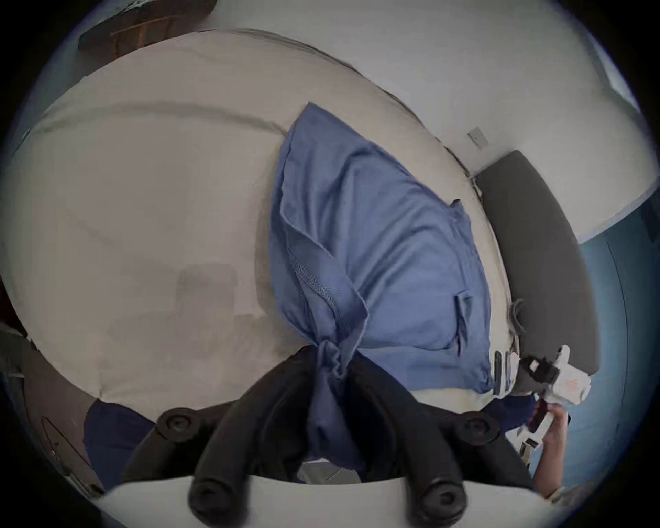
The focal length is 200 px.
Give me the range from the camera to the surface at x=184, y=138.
17.6 cm
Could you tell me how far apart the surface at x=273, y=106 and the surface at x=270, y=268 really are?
32.8 cm
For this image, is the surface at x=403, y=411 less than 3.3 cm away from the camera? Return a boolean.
False
